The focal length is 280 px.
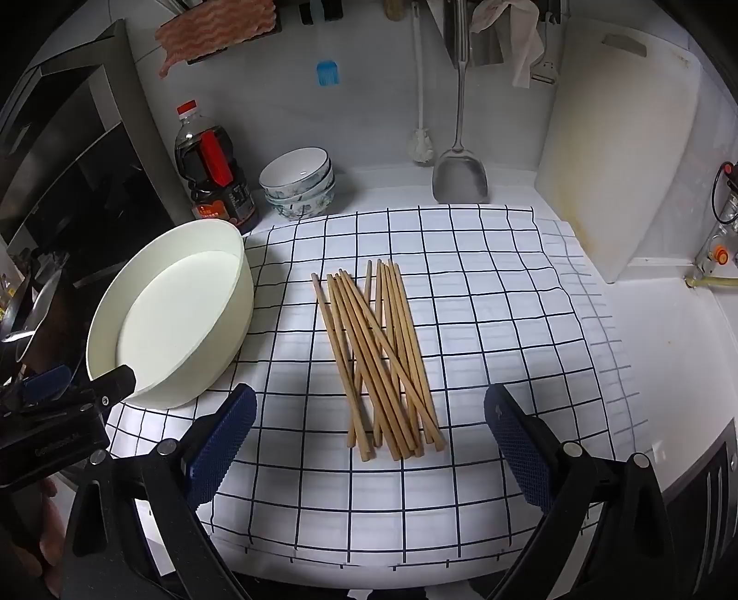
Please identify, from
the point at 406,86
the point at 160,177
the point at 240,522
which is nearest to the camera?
the point at 240,522

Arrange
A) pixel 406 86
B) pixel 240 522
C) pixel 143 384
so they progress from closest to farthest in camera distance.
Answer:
1. pixel 240 522
2. pixel 143 384
3. pixel 406 86

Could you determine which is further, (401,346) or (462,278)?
(462,278)

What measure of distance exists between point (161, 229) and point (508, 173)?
2.334 ft

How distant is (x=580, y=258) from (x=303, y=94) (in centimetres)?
52.5

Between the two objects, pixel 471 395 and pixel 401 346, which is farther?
pixel 401 346

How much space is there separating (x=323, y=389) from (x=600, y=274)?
1.459 feet

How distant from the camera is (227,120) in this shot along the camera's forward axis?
368 millimetres

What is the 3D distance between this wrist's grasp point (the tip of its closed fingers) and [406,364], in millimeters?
168

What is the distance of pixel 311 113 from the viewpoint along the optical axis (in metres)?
0.39

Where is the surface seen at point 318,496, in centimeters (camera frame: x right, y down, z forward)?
(-4.9, 16.8, 22.1)

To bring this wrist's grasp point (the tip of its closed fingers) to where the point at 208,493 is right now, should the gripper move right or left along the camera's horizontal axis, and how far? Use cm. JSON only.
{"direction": "left", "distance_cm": 5.1}

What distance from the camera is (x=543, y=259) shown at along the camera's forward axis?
36.3cm

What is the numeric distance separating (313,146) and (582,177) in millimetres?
470

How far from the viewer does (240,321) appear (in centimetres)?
30.0

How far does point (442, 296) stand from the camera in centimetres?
34.4

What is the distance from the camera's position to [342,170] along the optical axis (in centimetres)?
48.2

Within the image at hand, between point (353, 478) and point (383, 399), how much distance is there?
85 millimetres

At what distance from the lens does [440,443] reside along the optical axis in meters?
0.24

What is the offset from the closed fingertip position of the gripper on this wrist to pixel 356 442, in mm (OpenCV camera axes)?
(-14, 86, 124)

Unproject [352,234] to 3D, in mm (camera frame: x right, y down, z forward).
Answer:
(-27, -120, 409)

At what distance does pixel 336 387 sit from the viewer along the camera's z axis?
0.29 m

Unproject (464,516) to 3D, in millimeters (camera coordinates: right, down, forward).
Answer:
(84, 179, 197)

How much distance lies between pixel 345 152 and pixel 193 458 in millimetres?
514

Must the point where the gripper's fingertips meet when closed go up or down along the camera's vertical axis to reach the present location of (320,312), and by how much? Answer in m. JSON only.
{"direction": "up", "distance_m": 0.040}

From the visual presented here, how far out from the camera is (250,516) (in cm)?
20.6

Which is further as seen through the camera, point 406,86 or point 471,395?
point 406,86
